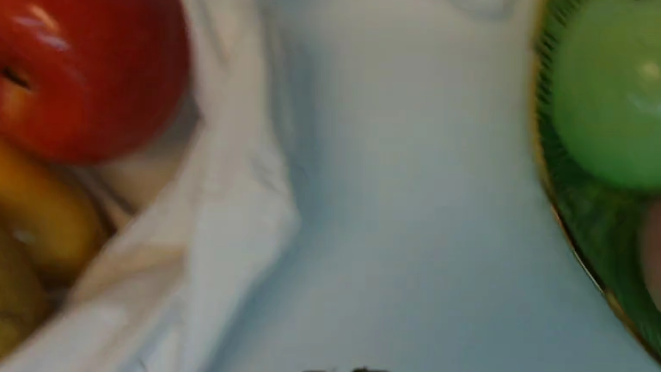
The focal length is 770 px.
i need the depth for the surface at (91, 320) Approximately 234 mm
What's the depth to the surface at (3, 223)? Approximately 238 mm
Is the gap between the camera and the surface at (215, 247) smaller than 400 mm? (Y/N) Y
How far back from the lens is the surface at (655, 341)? Approximately 324 mm
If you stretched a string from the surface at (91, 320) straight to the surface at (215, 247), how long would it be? Approximately 43 mm
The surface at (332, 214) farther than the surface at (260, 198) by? Approximately 95 mm
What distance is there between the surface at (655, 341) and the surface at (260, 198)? Approximately 190 mm
